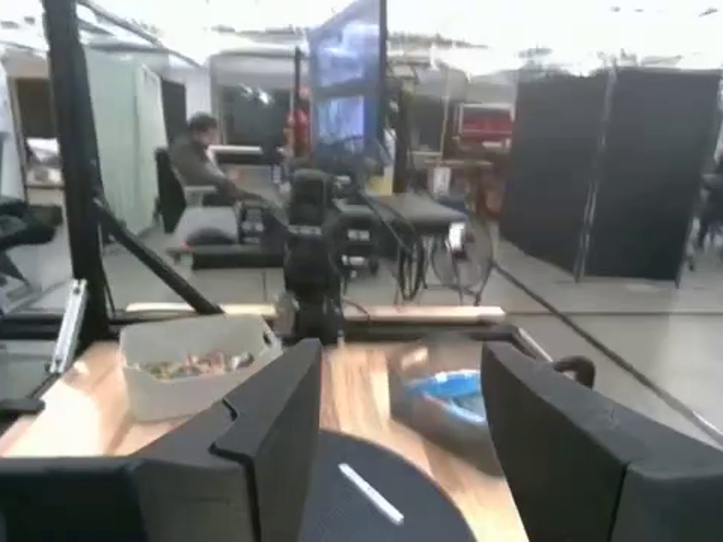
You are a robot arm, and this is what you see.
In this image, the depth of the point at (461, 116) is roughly 510 centimetres.
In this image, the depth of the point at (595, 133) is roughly 409 centimetres.
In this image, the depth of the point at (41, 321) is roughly 84 centimetres.
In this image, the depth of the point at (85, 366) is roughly 73 centimetres.
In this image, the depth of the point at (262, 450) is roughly 6 centimetres.
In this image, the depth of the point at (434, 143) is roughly 519 centimetres.
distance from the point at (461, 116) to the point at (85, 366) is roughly 493 centimetres
